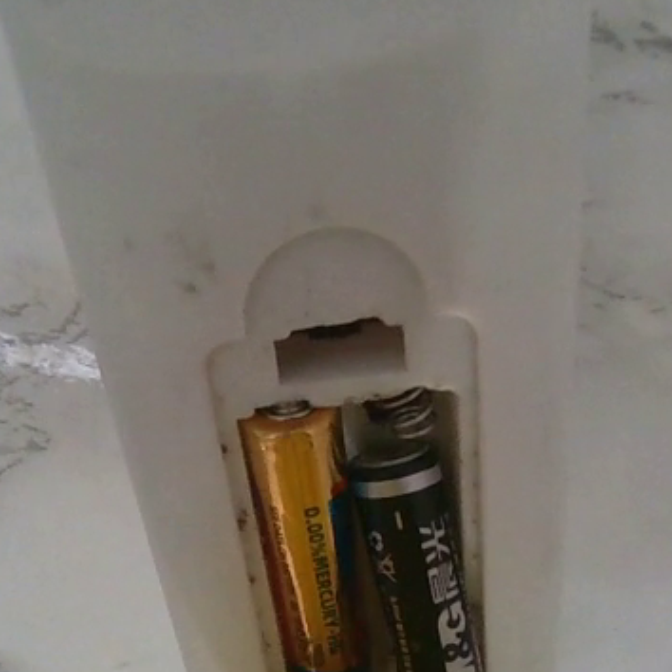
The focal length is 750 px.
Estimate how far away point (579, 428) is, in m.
0.095
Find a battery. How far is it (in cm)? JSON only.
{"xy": [291, 437], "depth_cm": 7.7}
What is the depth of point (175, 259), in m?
0.070
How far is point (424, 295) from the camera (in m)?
0.072
